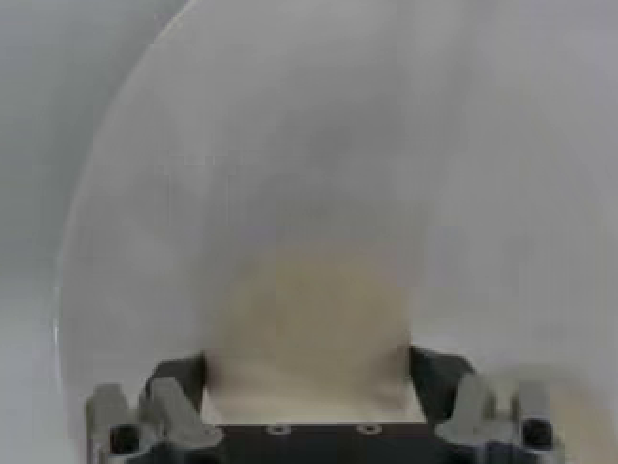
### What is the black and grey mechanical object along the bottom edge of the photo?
It is a gripper with two jaws.

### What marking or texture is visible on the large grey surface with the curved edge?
The surface is largely plain, with soft, blurred patches of darker grey.

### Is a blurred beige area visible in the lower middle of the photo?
Yes, it is.

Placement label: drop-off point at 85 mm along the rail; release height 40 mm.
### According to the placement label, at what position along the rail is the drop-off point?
The drop-off point is at 85 mm along the rail.

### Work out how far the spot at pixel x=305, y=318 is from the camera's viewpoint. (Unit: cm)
about 23.5 cm

